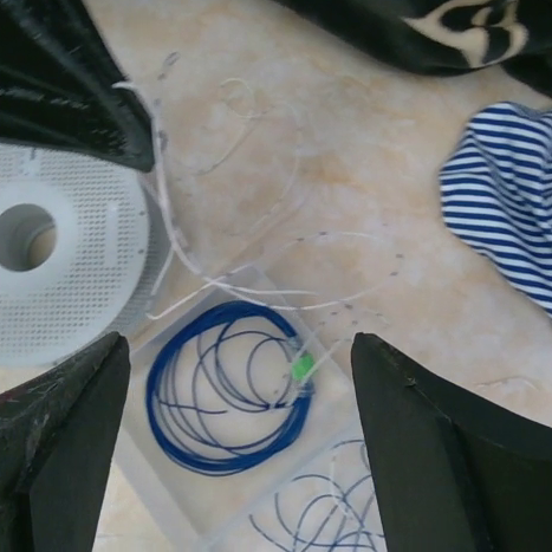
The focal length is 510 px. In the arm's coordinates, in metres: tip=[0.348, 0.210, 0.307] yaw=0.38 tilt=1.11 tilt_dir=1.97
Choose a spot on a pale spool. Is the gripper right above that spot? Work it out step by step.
Pale spool: at (73, 268)
Where the gripper would land: (256, 377)
Offset right in the picture ~ -0.138 m
Offset up in the picture ~ 0.078 m
Picture right, in the arm's axes = (cos(yaw), sin(yaw)) = (cos(0.38), sin(0.38)) = (0.929, 0.371)
Picture up, in the arm's axes = (-sin(yaw), cos(yaw)) = (-0.371, 0.929)
Move = offset right * picture right + offset up * picture up = -0.138 * (0.929, 0.371) + 0.078 * (-0.371, 0.929) = (-0.157, 0.021) m
Target = tip + move = (0.348, 0.210) + (-0.157, 0.021) = (0.191, 0.231) m
Length of the move = sqrt((-0.157)**2 + 0.021**2) = 0.158 m
Lined up (within 0.02 m)? 0.158 >= 0.02, so no
